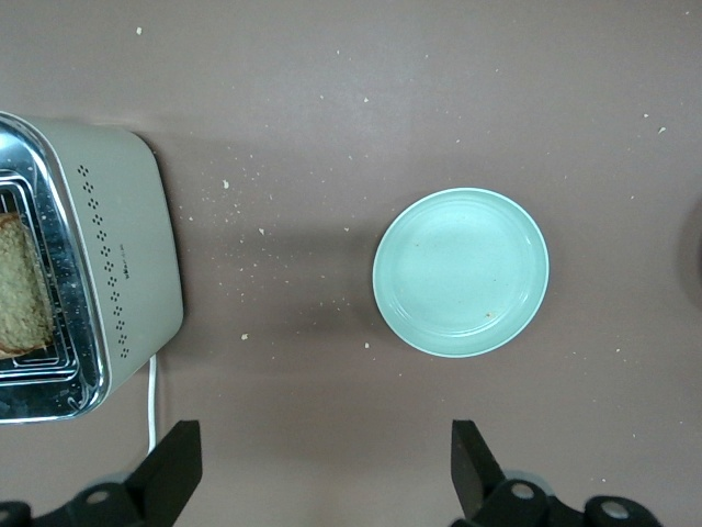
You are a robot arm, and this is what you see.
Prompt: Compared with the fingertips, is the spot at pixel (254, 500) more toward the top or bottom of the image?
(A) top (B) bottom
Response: (B) bottom

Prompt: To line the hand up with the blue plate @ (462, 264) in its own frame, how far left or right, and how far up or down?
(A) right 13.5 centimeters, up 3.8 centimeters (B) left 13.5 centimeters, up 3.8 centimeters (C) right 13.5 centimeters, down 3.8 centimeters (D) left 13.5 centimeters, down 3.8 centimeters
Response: (A) right 13.5 centimeters, up 3.8 centimeters

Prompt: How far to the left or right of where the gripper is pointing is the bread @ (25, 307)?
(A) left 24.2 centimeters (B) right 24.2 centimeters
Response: (A) left 24.2 centimeters

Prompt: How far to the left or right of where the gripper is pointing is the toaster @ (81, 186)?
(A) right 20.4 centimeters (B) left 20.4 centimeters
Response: (B) left 20.4 centimeters

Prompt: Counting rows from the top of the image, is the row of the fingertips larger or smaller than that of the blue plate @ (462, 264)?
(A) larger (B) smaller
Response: (A) larger

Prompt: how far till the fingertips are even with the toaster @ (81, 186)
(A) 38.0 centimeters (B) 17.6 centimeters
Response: (B) 17.6 centimeters

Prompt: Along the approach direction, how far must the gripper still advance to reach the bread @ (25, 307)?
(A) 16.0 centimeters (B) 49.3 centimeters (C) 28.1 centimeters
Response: (A) 16.0 centimeters

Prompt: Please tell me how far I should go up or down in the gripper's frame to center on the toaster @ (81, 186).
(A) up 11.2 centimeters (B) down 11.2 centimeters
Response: (A) up 11.2 centimeters

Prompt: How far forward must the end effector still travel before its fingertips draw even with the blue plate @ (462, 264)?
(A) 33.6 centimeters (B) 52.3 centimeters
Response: (A) 33.6 centimeters

